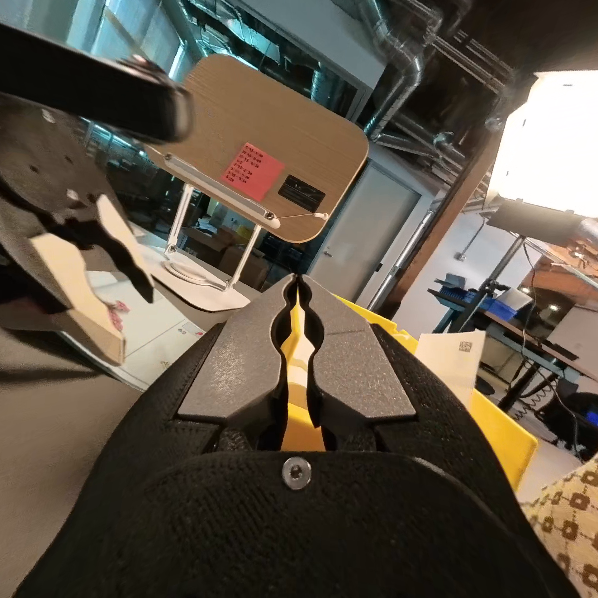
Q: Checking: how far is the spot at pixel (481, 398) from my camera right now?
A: about 0.25 m
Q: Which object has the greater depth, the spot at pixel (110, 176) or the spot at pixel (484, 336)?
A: the spot at pixel (110, 176)
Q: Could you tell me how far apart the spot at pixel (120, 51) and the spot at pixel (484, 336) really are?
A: about 5.41 m
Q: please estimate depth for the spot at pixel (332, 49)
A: about 2.32 m
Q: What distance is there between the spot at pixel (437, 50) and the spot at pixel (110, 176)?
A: about 4.15 m
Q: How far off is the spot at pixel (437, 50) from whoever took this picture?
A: about 2.43 m
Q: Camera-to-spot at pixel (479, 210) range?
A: about 3.48 m
